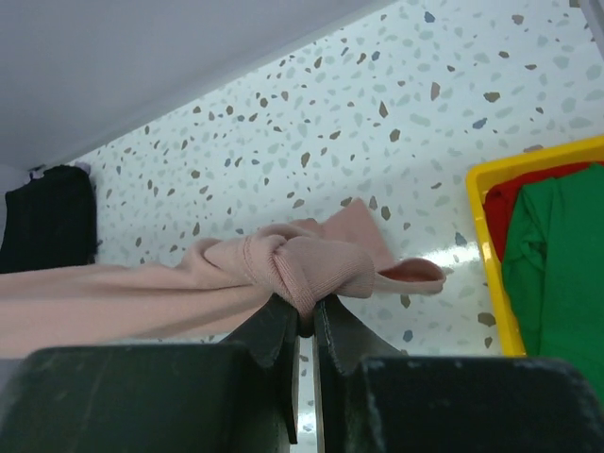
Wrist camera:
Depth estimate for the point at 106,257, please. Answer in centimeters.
73.1 cm
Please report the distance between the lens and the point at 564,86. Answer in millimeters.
443 mm
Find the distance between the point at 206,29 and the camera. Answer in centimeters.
57.8 cm
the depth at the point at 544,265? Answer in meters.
0.387 m
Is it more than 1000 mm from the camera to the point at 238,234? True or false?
false
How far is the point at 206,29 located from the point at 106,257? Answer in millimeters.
465 mm
